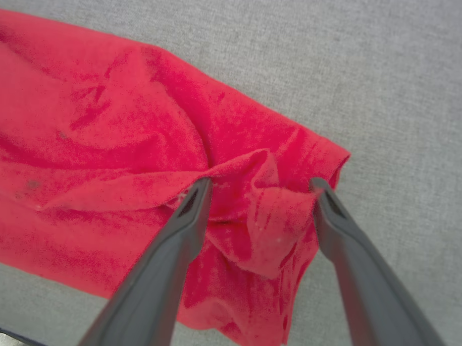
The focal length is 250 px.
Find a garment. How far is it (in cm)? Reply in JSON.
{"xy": [85, 133], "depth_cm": 13.3}
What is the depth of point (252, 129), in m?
0.136
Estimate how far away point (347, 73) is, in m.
0.149
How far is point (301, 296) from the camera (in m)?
0.141
